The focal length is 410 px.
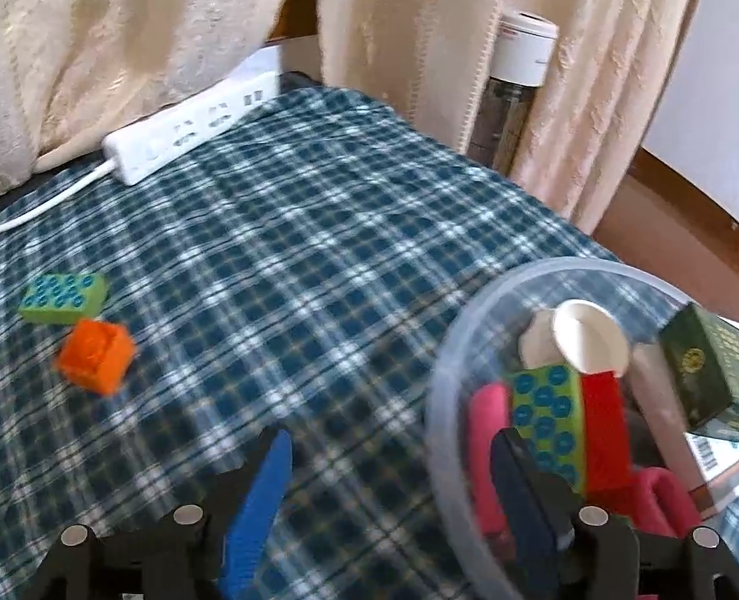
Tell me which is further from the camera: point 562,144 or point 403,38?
point 562,144

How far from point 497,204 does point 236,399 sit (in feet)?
0.765

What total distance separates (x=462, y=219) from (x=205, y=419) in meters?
0.212

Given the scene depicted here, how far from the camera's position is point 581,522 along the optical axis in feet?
0.217

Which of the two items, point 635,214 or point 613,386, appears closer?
point 613,386

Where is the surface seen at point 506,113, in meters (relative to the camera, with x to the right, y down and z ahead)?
(0.198, -0.279, 0.540)

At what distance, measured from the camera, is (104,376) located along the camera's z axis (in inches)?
6.76

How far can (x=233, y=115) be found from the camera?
0.358 metres

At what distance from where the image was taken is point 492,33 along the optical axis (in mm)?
394

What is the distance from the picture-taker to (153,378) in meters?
0.189

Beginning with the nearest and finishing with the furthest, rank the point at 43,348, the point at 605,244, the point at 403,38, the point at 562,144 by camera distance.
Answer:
the point at 43,348 < the point at 403,38 < the point at 562,144 < the point at 605,244

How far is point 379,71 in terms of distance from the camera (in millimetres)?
481

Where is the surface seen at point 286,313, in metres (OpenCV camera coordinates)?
(-0.045, 0.007, 0.221)

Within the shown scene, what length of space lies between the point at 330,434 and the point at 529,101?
1.853ft

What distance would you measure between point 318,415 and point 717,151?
100.51 inches

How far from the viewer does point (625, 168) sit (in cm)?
116.5

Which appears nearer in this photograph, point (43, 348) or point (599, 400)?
point (599, 400)

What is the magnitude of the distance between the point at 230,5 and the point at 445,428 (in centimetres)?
33.2

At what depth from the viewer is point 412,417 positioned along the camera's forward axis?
7.37 inches

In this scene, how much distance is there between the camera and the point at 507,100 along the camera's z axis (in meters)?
0.523

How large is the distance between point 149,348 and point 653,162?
2655 mm

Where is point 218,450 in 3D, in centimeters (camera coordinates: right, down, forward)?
(-6.9, 6.7, 17.0)

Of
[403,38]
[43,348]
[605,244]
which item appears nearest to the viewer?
[43,348]
